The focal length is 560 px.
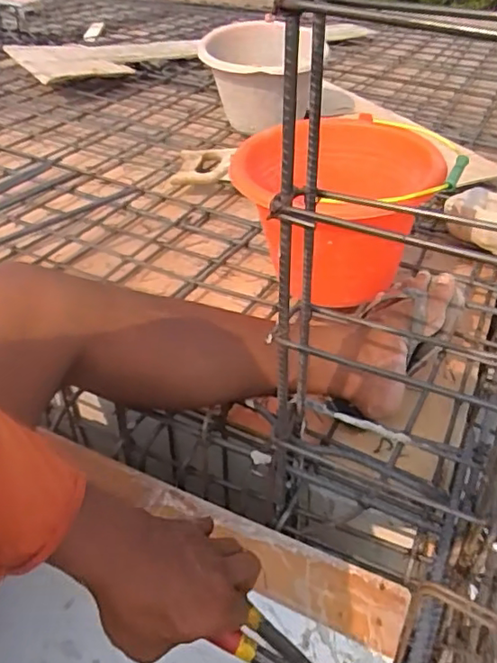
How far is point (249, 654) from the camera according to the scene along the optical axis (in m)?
0.406

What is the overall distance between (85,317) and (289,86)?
0.304 m

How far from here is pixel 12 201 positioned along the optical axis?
991 mm

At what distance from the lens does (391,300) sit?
67.4cm

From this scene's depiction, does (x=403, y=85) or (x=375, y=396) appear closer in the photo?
(x=375, y=396)

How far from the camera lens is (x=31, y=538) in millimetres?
343

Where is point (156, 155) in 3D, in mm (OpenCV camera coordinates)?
(-193, -374, 1183)

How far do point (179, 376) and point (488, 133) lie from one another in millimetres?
1138

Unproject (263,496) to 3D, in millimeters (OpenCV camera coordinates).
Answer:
(17, 164, 596)

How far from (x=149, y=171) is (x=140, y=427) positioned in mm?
647

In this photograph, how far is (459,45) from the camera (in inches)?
76.27

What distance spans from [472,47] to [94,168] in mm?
1584

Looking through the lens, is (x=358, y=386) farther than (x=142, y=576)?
Yes

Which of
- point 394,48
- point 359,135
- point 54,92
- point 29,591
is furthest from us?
point 394,48

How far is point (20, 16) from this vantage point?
1.721m

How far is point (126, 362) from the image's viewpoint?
54.4 cm

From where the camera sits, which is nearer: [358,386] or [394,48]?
[358,386]

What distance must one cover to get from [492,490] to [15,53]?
1.467 m

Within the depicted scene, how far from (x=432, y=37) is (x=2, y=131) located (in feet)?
5.378

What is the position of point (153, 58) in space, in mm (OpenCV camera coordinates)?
(-263, -758, 1520)

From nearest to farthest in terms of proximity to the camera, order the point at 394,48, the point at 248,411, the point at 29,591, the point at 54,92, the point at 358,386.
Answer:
the point at 29,591, the point at 358,386, the point at 248,411, the point at 54,92, the point at 394,48

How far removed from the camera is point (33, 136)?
1225mm

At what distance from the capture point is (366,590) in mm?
519
